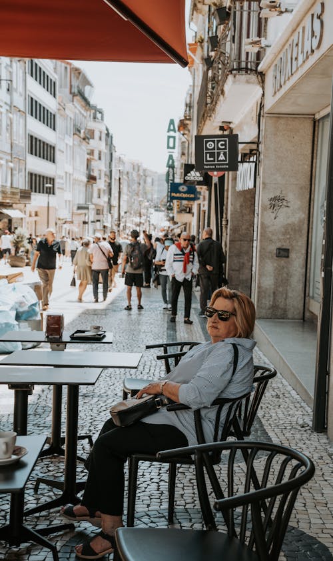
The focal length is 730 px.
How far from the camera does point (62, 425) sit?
6250 millimetres

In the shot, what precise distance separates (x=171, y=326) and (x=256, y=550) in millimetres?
10454

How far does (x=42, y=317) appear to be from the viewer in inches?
453

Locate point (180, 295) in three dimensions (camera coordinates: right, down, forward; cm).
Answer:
(38, 39, 1955)

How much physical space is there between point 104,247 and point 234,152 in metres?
4.97

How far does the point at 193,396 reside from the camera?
3887mm

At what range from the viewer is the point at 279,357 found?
891 cm

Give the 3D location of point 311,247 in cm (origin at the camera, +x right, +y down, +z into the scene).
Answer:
(231, -53, 1168)

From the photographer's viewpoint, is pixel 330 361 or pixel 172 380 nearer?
pixel 172 380

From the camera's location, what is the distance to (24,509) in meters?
4.42

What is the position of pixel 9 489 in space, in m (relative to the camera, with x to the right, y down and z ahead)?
(-0.64, 0.85, 2.98)

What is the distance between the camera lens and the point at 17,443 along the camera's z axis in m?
3.58

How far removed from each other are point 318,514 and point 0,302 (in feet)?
20.6

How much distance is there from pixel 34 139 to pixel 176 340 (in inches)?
2017

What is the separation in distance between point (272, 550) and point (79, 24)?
302 centimetres

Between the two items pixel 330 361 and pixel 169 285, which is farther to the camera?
pixel 169 285

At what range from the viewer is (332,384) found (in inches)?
239

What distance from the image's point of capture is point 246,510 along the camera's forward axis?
287 centimetres

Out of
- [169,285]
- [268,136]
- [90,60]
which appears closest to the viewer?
[90,60]

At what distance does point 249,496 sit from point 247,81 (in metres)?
10.9

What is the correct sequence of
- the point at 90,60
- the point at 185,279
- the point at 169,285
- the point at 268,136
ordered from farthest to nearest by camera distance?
the point at 169,285 → the point at 185,279 → the point at 268,136 → the point at 90,60

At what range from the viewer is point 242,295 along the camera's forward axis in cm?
412

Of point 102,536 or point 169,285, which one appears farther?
point 169,285
